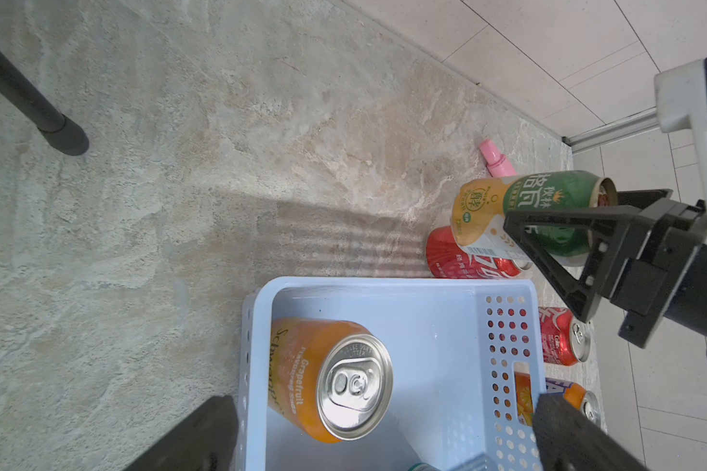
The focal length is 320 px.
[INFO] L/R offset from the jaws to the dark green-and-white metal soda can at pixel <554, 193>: Right: 11.7 cm.
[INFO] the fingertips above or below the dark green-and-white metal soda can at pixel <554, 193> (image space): Below.
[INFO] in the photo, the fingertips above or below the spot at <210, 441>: Above.
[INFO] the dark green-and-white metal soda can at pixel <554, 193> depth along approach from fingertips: 14.8 cm.
